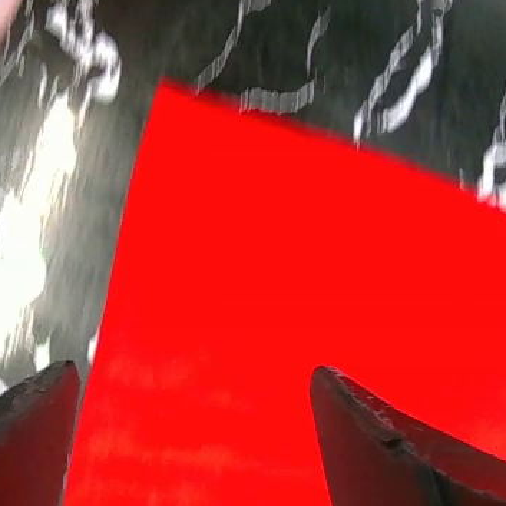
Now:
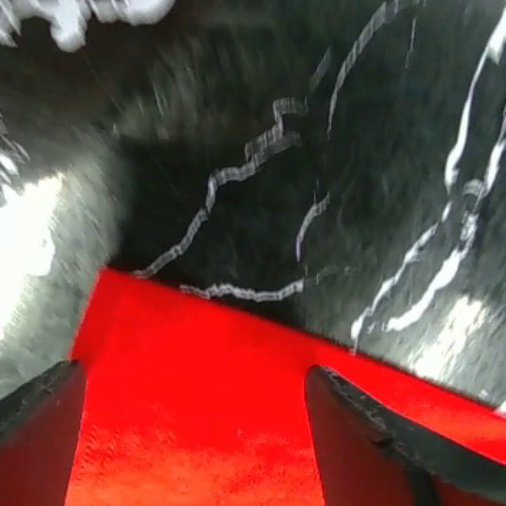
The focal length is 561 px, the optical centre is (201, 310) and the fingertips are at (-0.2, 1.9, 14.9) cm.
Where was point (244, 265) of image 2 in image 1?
[268, 76]
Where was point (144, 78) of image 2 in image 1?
out of view
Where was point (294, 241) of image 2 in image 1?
[305, 51]
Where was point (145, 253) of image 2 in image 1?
[192, 68]
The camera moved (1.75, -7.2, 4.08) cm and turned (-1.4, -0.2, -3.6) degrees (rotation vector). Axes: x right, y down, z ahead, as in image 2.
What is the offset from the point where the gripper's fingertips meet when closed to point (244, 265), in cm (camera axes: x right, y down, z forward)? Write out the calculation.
Same point in image 1: (268, 76)
Lens distortion: small
Without the rotation = (268, 76) rotated by (1.4, 0.2, 3.6) degrees = (286, 64)
Disparity in y = 64 - 265 = -201 px
Pixels from centre = 64 - 310 = -246 px
Depth = (focal length · move down - pixels from centre · move ahead) / disparity = (561 · (-7.2) - (-246) · 4.08) / (-201) = (-4039.2 - (-1003.68)) / (-201) = -3035.52 / (-201) = 15.1 cm
Right of the camera = (x - centre x) · depth / focal length = (244 - 201) · 15.1 / 561 = 1.2 cm
Down from the camera = (y - centre y) · depth / focal length = (265 - 310) · 15.1 / 561 = -1.2 cm
Offset = (right, down, depth) - fingertips = (1.2, -1.2, 15.1) - (-0.2, 1.9, 14.9) = (1.4, -3.1, 0.2) cm
Between the fingers? no
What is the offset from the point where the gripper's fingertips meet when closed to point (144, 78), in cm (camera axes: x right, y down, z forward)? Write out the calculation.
Same point in image 1: out of view, so can't triangulate
Estimated depth ≈ 13.0 cm
Right of the camera = (x - centre x) · depth / focal length = (144 - 201) · 13.0 / 561 = -1.3 cm
Down from the camera = (y - centre y) · depth / focal length = (78 - 310) · 13.0 / 561 = -5.4 cm
Offset = (right, down, depth) - fingertips = (-1.3, -5.4, 13.0) - (-0.2, 1.9, 14.9) = (-1.1, -7.3, -1.9) cm
Between the fingers? no
